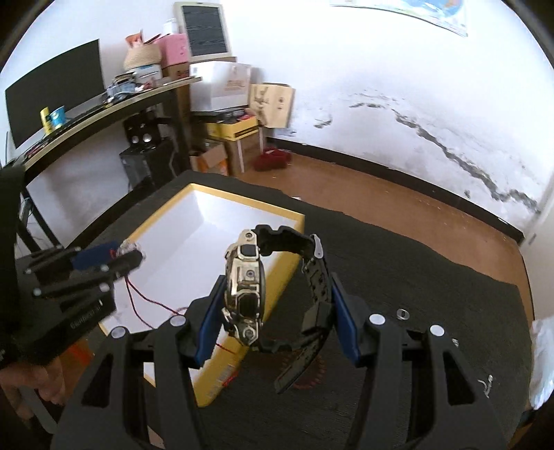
The distance from the camera to the gold-and-black watch at (244, 277) is 9 centimeters.
In camera coordinates, the black patterned cloth at (433, 277) has a depth of 34 centimeters.
Comparing the surface at (237, 304) and the surface at (123, 299), the smaller distance from the camera belongs to the surface at (237, 304).
Of the surface at (169, 289) and the surface at (241, 286), the more remote from the camera is the surface at (169, 289).
As the crow flies, the surface at (169, 289) to the surface at (401, 152) is 152 centimeters.
